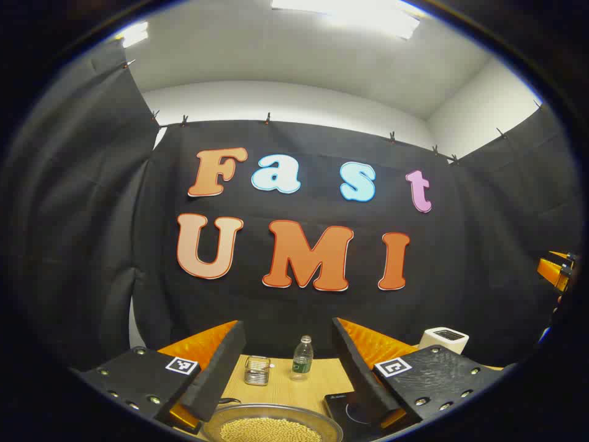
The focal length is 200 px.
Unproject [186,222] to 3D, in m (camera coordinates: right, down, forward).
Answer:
(-0.468, 0.006, 0.759)

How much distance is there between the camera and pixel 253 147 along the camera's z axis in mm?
900

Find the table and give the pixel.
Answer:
(278,387)

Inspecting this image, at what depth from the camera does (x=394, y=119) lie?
6.442 feet

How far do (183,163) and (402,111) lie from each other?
2.73 m

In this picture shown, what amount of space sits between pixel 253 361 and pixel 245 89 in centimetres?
272.1

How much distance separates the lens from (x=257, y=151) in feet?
2.94

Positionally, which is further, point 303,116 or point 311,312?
point 303,116

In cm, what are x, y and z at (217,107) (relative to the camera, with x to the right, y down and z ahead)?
(-82.9, -142.8, 169.9)

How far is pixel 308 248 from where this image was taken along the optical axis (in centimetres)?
76.3

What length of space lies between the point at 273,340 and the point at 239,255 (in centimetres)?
44.0

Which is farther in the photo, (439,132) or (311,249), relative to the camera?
(439,132)

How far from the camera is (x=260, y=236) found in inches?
30.34

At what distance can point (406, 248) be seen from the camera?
0.75m

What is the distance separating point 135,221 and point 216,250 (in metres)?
0.45

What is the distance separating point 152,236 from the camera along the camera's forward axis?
2.440ft

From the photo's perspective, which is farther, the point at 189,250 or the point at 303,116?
the point at 303,116

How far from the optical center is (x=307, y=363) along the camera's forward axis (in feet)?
1.44
